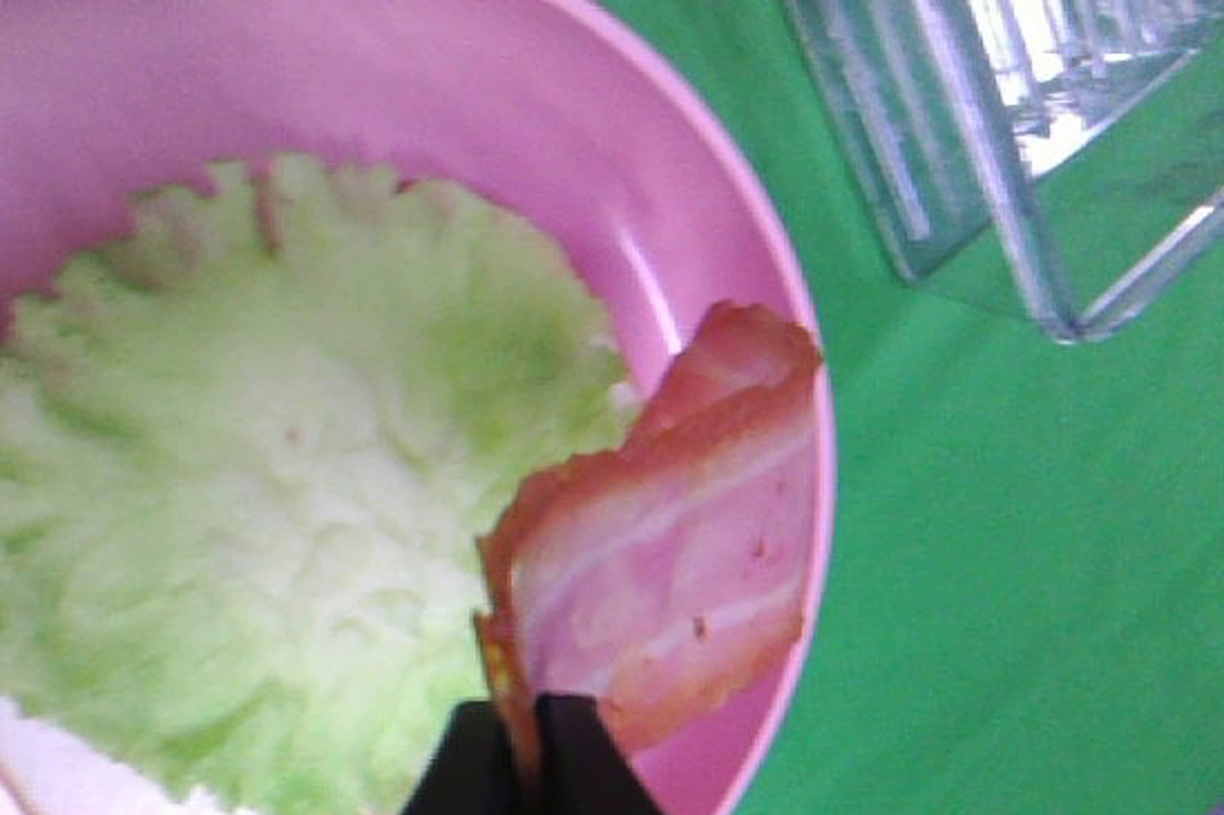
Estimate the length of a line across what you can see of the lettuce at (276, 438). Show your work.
Real size: about 10.5 cm
Edge pixels: (107, 750), (417, 181)
Apparent size = sqrt((417 - 107)^2 + (750 - 181)^2) = 648 px
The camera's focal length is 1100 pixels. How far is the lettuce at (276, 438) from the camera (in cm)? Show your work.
Distance = focal length * real size / apparent size = 1100 * 10.5 / 648 = 17.8 cm
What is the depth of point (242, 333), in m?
0.171
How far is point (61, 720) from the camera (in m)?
0.175
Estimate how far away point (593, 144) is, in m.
0.201
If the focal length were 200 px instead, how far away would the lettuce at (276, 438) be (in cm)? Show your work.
Distance = focal length * real size / apparent size = 200 * 10.5 / 648 = 3.2 cm
